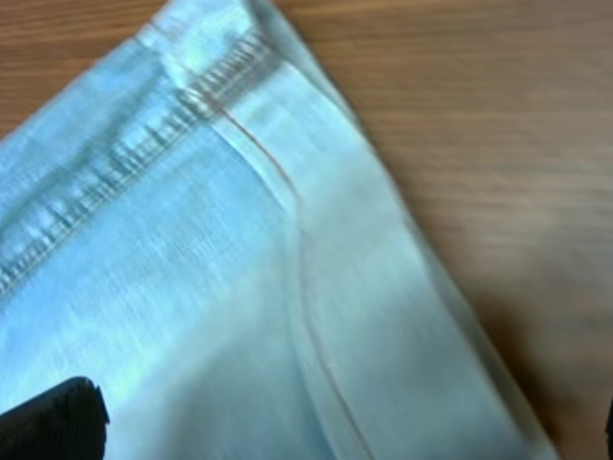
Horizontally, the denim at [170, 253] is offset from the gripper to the left.
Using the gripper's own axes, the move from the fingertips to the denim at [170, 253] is 6.9 cm to the left, 2.5 cm down and 10.2 cm forward.
